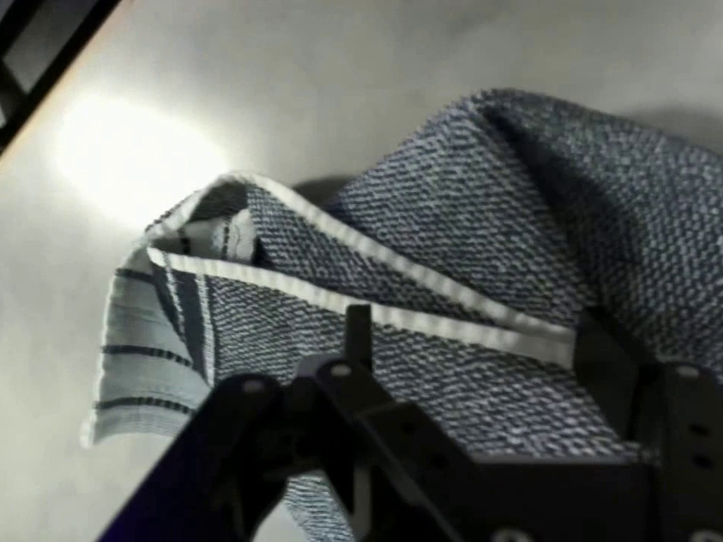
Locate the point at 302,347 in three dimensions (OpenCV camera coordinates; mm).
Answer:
(-25, 32, 235)

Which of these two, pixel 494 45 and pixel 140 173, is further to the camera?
pixel 140 173

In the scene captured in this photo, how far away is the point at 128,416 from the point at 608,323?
0.752 feet

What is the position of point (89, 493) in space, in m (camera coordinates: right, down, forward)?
(-0.189, 0.155, 0.389)

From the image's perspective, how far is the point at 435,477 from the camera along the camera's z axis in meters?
0.082

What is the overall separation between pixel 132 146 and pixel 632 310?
0.936 feet

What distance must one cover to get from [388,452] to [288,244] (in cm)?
15.7

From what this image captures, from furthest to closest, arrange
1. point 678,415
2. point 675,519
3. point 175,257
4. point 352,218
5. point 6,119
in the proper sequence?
point 6,119
point 175,257
point 352,218
point 678,415
point 675,519

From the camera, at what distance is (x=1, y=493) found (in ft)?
1.446

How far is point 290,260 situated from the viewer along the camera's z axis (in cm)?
23.6

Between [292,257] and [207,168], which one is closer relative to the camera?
[292,257]

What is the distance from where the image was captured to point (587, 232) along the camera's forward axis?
0.191 meters

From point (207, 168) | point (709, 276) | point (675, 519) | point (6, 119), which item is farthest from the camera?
point (6, 119)

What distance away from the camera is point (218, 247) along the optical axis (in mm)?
270

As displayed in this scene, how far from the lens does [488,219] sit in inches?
7.67

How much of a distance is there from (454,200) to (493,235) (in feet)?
0.062

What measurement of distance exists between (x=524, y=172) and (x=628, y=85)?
2.62 inches

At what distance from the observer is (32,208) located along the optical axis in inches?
15.09

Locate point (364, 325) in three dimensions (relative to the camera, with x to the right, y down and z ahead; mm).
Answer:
(1, 15, 147)

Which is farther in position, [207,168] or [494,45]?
[207,168]

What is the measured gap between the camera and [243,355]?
259mm

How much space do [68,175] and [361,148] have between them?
21.3cm

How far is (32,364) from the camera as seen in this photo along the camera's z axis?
40.4cm
